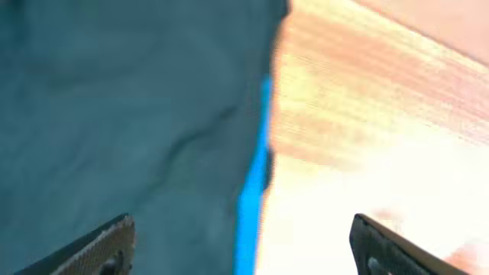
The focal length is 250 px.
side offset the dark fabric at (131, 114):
left: 3.3 inches
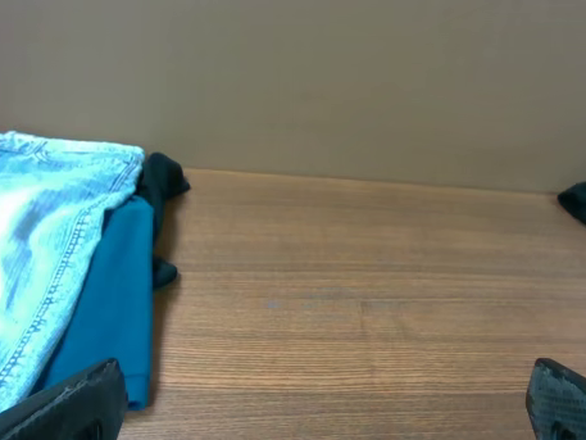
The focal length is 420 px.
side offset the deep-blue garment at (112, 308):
left: 6.4 inches
